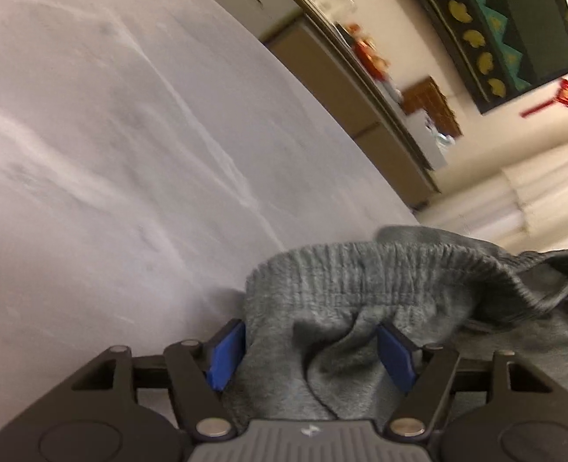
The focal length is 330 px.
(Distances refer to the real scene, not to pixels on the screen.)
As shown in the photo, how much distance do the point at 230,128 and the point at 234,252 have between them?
0.10 meters

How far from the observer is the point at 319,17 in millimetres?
1018

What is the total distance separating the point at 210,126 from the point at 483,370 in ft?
0.70

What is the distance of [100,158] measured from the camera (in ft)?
0.46

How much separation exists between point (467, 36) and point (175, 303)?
5.299 ft

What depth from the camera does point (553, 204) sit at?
4.451 ft

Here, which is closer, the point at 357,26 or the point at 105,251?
the point at 105,251

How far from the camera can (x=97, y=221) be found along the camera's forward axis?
0.416ft

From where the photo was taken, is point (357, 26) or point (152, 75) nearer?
point (152, 75)

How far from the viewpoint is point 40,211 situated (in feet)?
0.35

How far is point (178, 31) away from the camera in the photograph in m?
0.24

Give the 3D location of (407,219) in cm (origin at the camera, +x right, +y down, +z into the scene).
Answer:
(21.5, -2.2, 54.5)

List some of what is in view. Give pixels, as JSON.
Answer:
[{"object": "grey garment", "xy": [401, 308]}]

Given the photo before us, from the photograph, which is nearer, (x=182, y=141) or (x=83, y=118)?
(x=83, y=118)

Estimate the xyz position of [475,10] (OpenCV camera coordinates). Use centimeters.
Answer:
(81.0, -101.0, 102.6)

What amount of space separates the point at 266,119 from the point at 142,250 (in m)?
0.19

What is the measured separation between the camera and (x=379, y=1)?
47.00 inches

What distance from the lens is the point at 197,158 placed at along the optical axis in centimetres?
19.5
